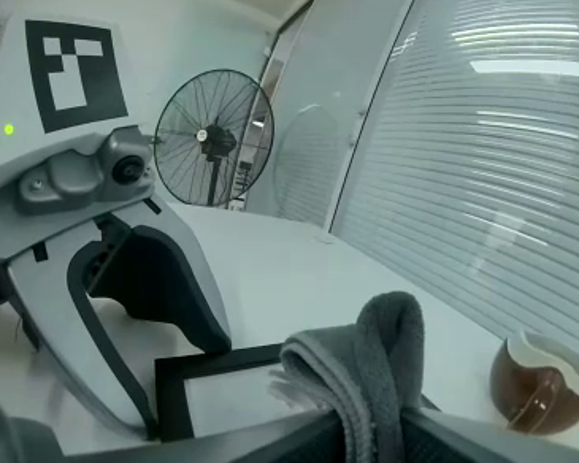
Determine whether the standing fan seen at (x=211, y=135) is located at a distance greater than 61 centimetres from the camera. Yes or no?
Yes
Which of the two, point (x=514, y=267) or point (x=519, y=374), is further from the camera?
Point (x=514, y=267)
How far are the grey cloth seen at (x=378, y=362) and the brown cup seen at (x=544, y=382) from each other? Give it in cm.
~13.2 centimetres
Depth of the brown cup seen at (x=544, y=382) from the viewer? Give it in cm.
~7.4 centimetres
